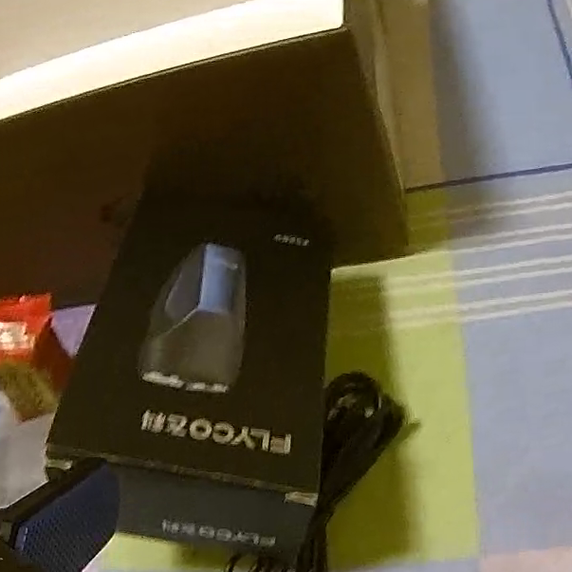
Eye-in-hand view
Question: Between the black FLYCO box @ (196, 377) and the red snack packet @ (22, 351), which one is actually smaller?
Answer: the red snack packet

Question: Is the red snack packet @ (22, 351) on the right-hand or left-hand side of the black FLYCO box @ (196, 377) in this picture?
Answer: left

